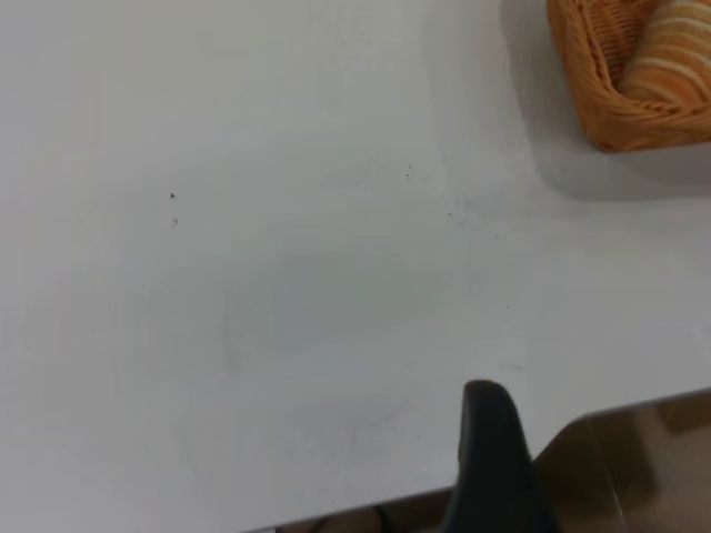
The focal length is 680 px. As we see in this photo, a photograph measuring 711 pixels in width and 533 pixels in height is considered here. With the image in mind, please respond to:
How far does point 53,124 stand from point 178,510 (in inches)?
11.57

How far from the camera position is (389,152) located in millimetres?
492

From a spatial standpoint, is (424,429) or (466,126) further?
(466,126)

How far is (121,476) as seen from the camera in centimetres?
40.9

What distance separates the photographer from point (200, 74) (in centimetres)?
52.0

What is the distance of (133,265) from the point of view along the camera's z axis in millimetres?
460

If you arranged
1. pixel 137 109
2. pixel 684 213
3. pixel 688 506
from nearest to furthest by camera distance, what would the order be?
pixel 684 213 → pixel 137 109 → pixel 688 506

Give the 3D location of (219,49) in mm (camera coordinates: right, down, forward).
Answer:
(-111, -174, 529)

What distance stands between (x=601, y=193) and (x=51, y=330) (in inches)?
14.96

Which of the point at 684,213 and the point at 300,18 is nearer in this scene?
the point at 684,213

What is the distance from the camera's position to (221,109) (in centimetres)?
50.8

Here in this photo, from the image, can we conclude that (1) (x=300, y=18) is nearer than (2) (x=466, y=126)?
No

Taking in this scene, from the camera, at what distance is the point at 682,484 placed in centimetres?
117.8

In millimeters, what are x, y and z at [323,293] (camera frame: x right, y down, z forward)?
(-26, 13, 451)

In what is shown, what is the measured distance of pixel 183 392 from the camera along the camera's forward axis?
1.402ft

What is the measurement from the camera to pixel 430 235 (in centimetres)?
46.6

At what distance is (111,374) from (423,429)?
7.82 inches

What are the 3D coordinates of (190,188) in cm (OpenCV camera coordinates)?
(-12.2, -6.1, 48.3)

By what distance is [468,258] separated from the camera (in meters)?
0.459

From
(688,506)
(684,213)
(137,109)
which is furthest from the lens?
(688,506)

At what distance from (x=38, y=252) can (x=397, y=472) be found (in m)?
0.281

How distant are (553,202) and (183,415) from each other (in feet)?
0.932

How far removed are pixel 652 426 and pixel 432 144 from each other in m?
0.932
